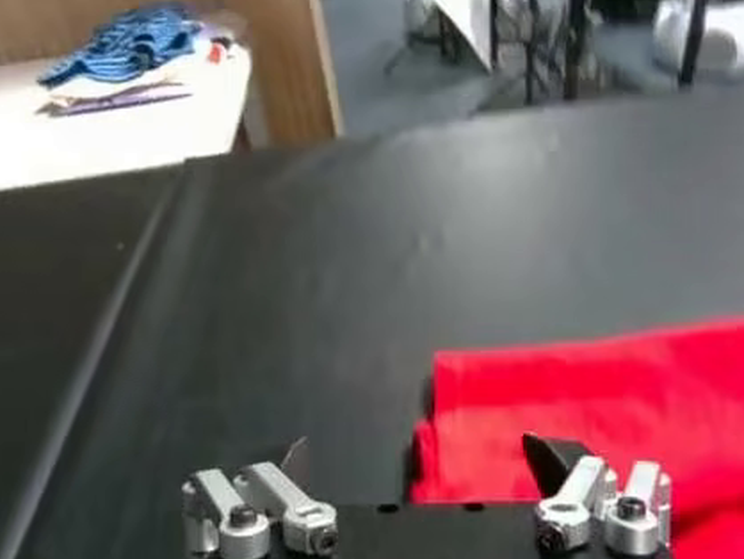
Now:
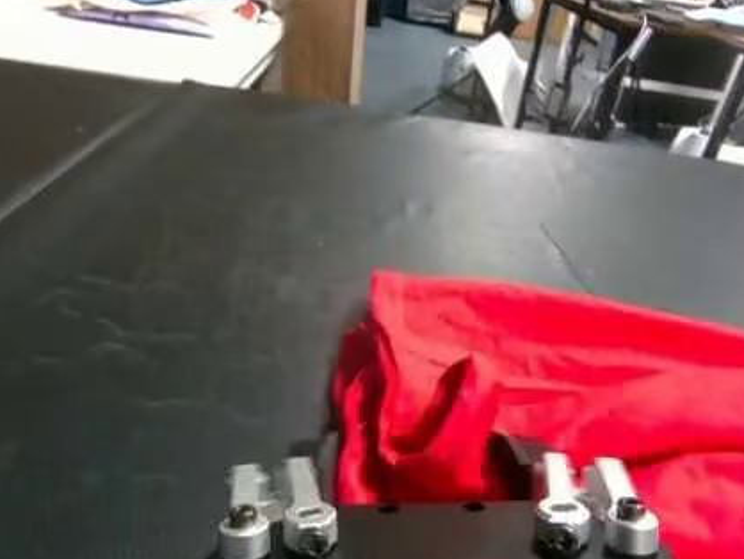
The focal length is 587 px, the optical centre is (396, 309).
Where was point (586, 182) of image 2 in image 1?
[574, 159]
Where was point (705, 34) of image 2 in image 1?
out of view
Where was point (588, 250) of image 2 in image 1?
[590, 239]
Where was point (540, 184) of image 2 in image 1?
[532, 176]
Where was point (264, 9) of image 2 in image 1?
[228, 45]
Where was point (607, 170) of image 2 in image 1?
[592, 136]
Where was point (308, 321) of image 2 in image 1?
[370, 391]
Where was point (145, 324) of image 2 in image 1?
[242, 434]
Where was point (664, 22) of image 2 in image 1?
out of view
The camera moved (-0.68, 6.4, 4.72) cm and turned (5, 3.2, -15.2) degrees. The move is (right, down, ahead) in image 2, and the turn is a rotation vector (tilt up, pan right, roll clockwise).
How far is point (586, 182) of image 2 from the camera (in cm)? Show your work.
In image 1: (574, 159)
Lens distortion: small
With the camera's turn undone = (574, 159) rotated by (-5, -3.2, 15.2) degrees = (562, 260)
Shift in y = 260 - 182 = 78 px
Pixels from centre = 260 - 309 = -49 px
Depth = (focal length × move down - pixels from centre × move ahead) / shift = (587 × 6.4 - (-49) × 4.72) / 78 = (3756.8 - (-231.28)) / 78 = 3988.08 / 78 = 51.1 cm
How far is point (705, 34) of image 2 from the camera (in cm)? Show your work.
In image 1: out of view, so can't triangulate
Estimated depth ≈ 175.1 cm
